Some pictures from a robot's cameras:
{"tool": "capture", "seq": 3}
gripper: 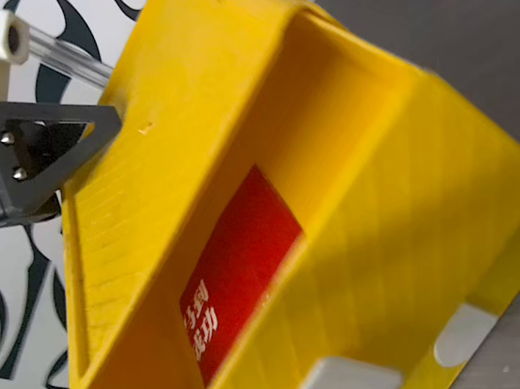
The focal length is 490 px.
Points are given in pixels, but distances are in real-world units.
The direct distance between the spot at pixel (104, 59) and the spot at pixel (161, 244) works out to 728 mm.
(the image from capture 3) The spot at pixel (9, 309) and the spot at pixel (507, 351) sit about 674 mm from each other.
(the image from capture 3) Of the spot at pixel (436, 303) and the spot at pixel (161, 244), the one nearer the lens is the spot at pixel (436, 303).
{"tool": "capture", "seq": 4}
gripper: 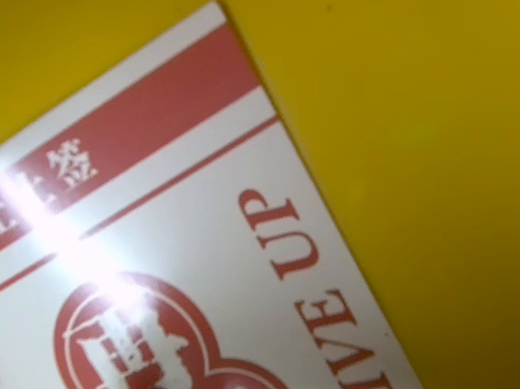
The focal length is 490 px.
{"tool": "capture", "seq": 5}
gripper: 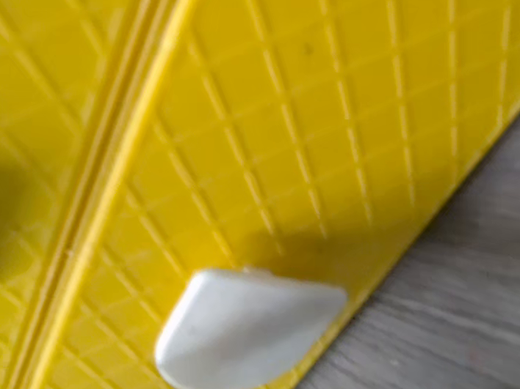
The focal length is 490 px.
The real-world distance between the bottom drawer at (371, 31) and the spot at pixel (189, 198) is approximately 40 mm.
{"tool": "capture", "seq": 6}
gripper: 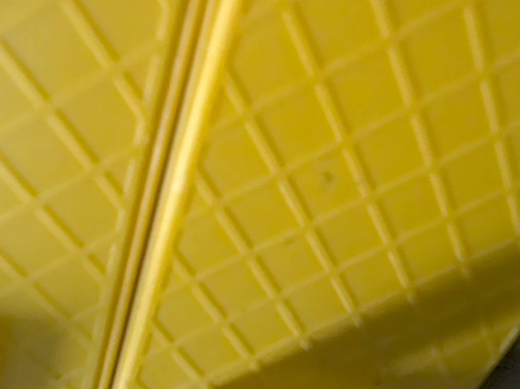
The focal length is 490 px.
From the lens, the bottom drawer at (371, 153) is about 67 mm away.
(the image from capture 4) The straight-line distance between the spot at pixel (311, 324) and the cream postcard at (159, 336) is 31 mm.
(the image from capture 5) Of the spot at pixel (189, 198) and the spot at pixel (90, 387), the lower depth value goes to the spot at pixel (189, 198).
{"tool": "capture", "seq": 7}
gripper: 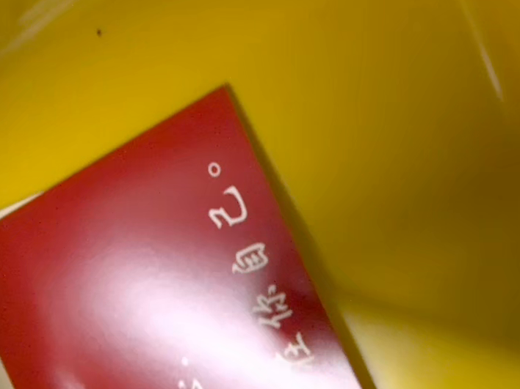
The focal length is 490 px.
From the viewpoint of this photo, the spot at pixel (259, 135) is 125 mm away.
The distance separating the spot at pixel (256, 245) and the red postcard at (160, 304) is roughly 33 mm.
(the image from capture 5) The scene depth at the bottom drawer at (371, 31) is 75 mm.
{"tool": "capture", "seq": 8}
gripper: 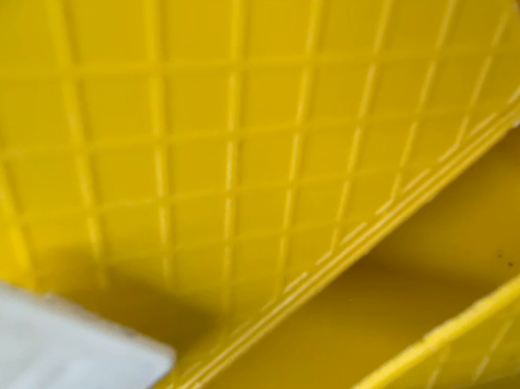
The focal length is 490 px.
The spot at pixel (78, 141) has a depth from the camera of 63 mm.
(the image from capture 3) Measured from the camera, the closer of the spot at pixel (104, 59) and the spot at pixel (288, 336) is the spot at pixel (288, 336).
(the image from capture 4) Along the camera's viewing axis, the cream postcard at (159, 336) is 103 mm out.
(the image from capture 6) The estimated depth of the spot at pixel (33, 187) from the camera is 69 mm.
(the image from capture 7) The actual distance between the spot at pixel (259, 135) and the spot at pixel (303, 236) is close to 27 mm.
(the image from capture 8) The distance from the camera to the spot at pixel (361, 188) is 80 mm.
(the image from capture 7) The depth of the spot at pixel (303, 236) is 128 mm.
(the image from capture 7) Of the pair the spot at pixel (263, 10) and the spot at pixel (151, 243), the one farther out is the spot at pixel (151, 243).
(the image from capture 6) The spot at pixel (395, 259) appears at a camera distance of 77 mm.
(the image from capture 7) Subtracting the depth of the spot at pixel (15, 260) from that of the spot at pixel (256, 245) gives -21 mm.
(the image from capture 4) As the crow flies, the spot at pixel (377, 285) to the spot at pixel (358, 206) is 15 mm.
